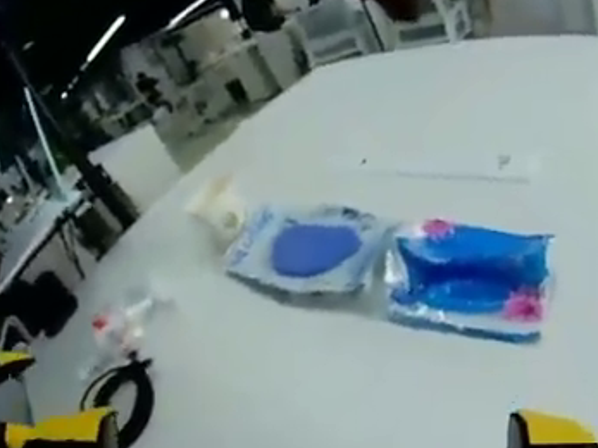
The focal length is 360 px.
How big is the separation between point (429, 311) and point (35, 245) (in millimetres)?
685

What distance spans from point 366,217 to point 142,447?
0.337 meters

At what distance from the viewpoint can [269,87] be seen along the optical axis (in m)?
4.349

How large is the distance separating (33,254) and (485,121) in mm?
809

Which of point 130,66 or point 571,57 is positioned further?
point 130,66

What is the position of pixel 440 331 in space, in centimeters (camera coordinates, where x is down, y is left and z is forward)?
(8.2, -10.9, 25.6)

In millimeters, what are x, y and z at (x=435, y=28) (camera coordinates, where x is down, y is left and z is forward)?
(-1366, -921, 2124)

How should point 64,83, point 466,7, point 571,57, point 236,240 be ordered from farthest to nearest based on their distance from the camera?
1. point 64,83
2. point 466,7
3. point 571,57
4. point 236,240

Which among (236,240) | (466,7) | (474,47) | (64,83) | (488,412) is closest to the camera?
(488,412)

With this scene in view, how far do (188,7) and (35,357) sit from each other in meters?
5.492

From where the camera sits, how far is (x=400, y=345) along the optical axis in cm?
26.4

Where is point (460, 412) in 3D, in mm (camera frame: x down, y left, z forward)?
(123, -108, 200)

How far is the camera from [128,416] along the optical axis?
32.4 centimetres

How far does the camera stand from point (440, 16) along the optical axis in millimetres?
2041

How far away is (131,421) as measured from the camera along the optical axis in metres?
0.307

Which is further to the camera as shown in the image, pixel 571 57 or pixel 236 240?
pixel 571 57

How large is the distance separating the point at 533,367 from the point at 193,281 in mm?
405

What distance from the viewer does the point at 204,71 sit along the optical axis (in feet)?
15.975

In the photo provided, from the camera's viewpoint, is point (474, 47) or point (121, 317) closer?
point (121, 317)

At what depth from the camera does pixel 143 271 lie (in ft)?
1.852

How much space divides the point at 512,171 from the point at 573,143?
10.0cm

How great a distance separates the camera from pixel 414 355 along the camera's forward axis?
25.1 centimetres

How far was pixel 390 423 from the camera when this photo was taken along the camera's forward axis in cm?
21.8
